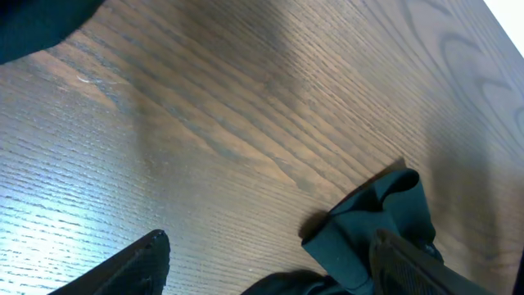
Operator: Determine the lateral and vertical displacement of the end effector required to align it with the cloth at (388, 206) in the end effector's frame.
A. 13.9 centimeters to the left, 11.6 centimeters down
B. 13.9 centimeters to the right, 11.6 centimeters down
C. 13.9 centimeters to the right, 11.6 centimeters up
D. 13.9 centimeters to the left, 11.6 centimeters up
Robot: B
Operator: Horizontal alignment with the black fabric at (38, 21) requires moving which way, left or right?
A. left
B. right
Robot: A
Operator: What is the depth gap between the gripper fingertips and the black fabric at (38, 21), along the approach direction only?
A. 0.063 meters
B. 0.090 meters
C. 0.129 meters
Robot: B
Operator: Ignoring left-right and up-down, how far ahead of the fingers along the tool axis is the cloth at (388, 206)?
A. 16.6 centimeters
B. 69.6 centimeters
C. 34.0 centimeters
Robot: A
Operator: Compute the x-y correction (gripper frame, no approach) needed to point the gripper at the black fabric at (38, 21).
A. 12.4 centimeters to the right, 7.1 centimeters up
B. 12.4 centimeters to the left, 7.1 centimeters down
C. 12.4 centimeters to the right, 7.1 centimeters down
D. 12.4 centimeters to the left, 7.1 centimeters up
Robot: D
